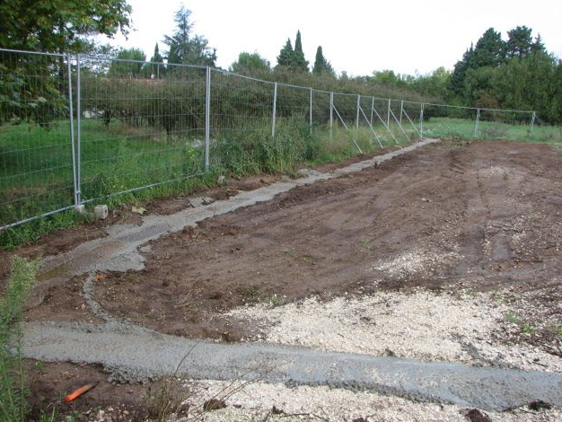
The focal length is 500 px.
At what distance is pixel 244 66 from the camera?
2273 cm

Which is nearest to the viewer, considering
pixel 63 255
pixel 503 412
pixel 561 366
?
pixel 503 412

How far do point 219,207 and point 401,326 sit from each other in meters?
4.75

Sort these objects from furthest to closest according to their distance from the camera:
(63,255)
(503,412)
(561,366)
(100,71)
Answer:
(100,71) → (63,255) → (561,366) → (503,412)

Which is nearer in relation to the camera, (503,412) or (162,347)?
(503,412)

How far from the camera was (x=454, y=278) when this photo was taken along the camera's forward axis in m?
5.49

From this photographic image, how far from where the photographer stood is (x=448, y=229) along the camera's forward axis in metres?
7.55

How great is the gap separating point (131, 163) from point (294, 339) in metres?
5.11

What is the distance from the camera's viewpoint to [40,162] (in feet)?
21.1

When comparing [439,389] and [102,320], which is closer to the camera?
[439,389]

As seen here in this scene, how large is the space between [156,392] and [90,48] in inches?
768

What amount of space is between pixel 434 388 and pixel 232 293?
7.08 ft

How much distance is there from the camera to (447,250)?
648cm

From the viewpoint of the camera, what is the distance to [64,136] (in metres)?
6.87

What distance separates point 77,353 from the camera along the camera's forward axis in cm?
372

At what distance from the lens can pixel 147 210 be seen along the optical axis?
7761mm

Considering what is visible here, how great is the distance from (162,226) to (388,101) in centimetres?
1855

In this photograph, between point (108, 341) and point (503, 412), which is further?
point (108, 341)

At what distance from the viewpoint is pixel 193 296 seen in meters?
4.79

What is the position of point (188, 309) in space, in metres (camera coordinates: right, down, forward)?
(-0.83, 0.88, 4.52)

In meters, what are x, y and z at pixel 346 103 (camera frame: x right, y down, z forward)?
(2.51, -4.08, 19.09)

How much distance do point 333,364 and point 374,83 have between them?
115 ft

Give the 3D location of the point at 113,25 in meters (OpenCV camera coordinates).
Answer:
(-3.96, -4.39, 11.90)
